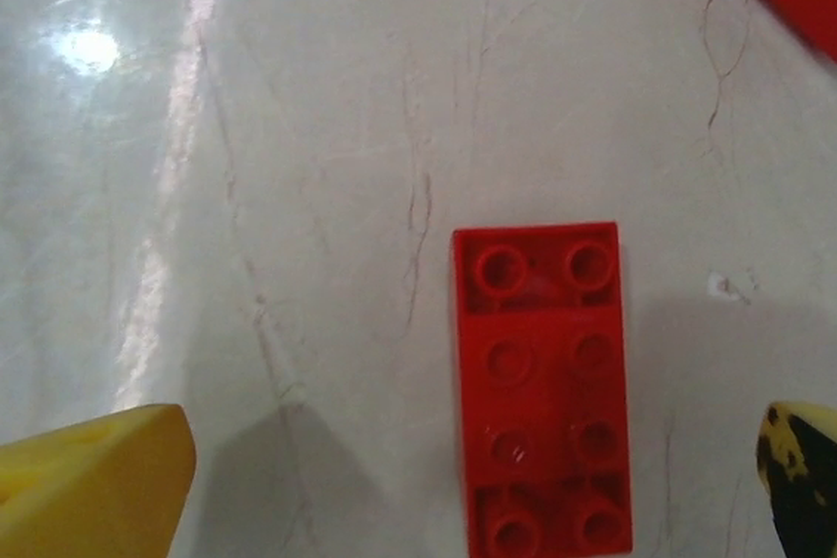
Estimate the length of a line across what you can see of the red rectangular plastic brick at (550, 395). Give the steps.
True size ≈ 3.1 cm
Opposite edges: (461, 400), (625, 392)
Apparent size = √((625 - 461)² + (400 - 392)²) = 164 px
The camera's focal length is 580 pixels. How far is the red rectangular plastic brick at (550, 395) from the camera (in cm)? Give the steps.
Distance from the camera = focal length × true size / apparent size = 580 × 3.1 / 164 = 11.0 cm
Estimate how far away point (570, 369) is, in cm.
10.6
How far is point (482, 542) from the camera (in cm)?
10.8
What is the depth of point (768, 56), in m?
0.14
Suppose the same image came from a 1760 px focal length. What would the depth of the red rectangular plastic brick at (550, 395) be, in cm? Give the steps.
Distance from the camera = focal length × true size / apparent size = 1760 × 3.1 / 164 = 33.3 cm
